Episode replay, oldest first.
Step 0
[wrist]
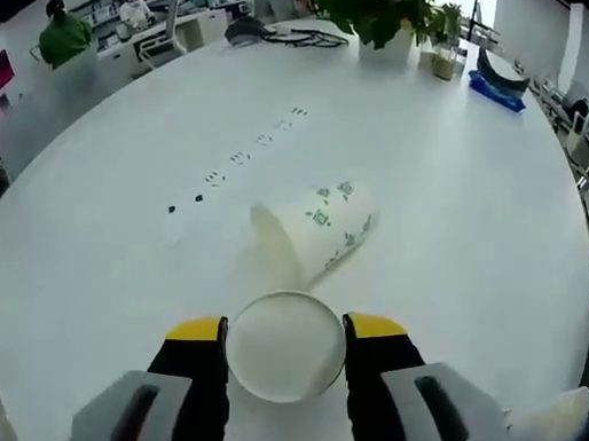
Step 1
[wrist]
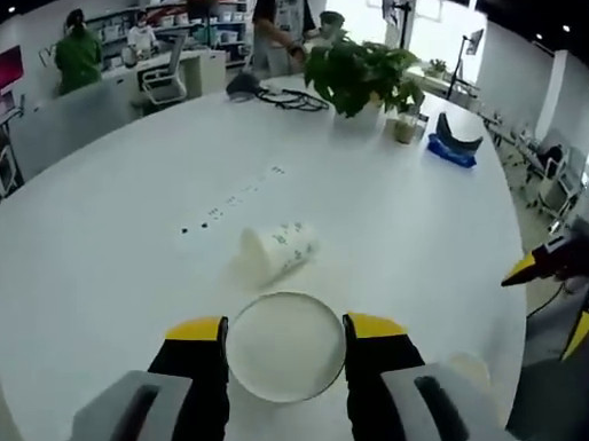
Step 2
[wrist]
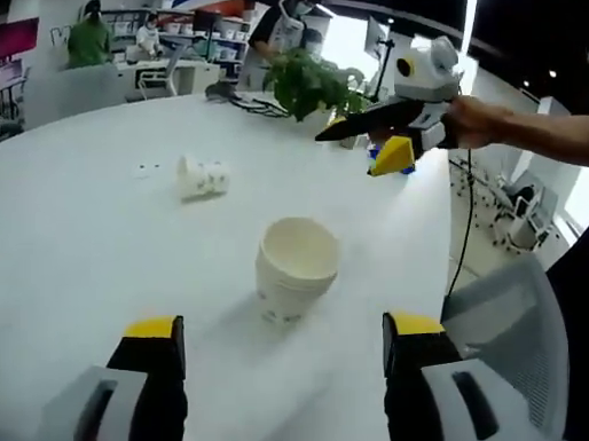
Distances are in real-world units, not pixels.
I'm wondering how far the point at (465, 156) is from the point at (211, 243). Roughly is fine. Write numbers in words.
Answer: Five hundred twenty-eight centimetres
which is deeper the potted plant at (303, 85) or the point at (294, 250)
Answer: The potted plant at (303, 85)
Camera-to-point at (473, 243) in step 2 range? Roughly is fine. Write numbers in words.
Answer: Two hundred twenty-six centimetres
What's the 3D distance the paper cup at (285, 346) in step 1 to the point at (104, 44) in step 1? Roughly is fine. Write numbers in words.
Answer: Five hundred seventeen centimetres
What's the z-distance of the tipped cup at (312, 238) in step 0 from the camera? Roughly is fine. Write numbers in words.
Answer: Fifteen centimetres
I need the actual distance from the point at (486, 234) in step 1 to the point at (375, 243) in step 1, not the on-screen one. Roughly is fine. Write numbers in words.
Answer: Twenty-nine centimetres
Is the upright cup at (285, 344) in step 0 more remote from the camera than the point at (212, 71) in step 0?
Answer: No
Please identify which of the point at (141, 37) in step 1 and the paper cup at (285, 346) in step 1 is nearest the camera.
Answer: The paper cup at (285, 346) in step 1
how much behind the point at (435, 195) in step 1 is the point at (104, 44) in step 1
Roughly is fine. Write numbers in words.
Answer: One hundred ninety-two centimetres
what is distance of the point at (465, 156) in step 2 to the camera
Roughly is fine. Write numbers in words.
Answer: Three hundred ninety-three centimetres
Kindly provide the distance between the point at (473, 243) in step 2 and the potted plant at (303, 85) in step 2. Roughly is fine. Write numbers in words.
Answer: Two hundred seventy centimetres
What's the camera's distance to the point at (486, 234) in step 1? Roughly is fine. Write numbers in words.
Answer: Forty-one centimetres
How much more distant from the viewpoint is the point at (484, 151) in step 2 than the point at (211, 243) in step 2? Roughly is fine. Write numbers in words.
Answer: Three hundred thirty-seven centimetres
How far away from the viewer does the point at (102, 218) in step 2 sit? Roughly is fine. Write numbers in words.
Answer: Thirty centimetres
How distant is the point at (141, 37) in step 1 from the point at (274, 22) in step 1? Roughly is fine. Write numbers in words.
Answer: Two hundred eighty-five centimetres
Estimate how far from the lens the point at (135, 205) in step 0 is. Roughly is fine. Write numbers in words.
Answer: Twenty-five centimetres
